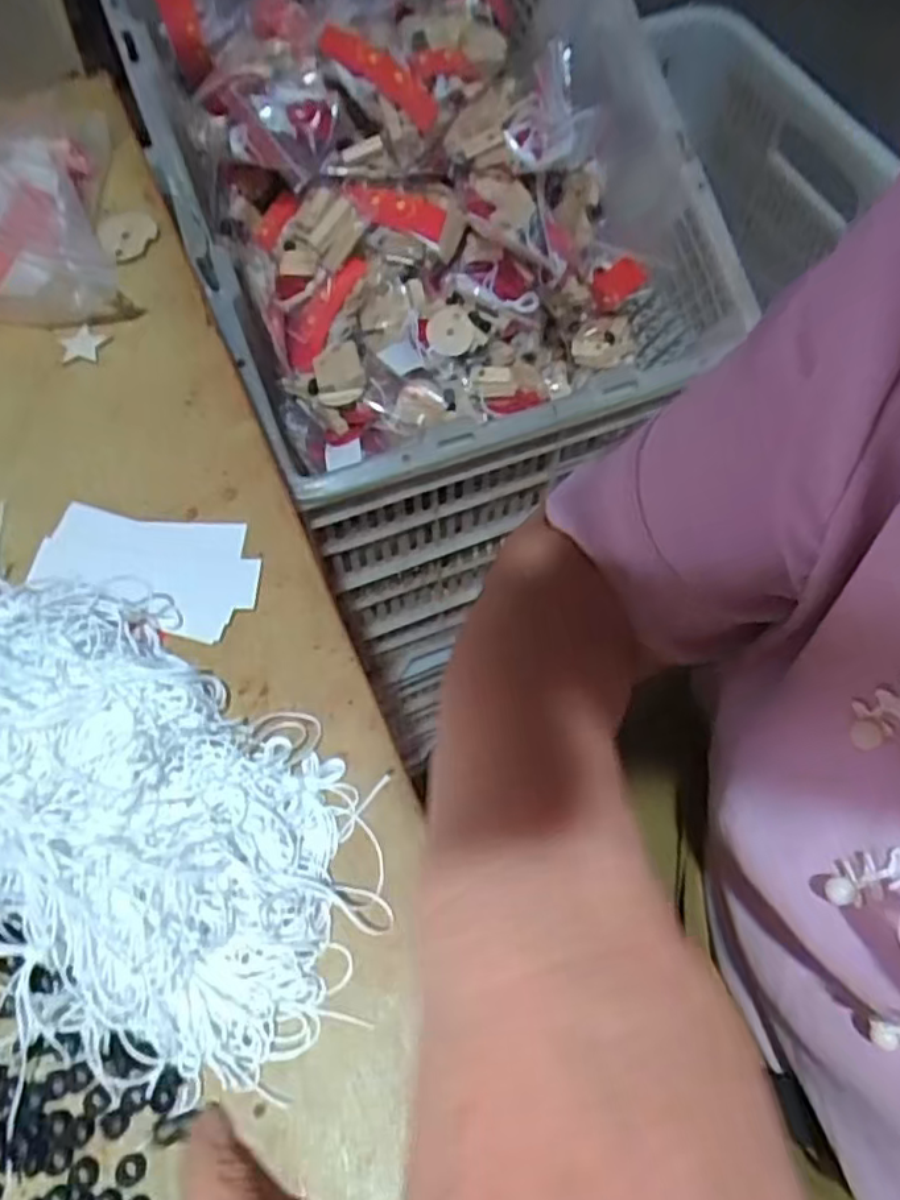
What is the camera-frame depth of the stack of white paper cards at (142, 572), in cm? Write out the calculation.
Opposite edges: (33, 558), (259, 589)
True size across the view ≈ 11.0 cm
Size in the image = √((259 - 33)² + (589 - 558)²) = 228 px
Focal length ≈ 790 px
Depth = focal length · true size / size in the image = 790 · 11.0 / 228 = 38.1 cm
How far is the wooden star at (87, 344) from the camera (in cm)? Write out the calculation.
Opposite edges: (61, 339), (109, 339)
True size across the view ≈ 2.7 cm
Size in the image = 109 - 61 = 48 px
Depth = focal length · true size / size in the image = 790 · 2.7 / 48 = 44.4 cm
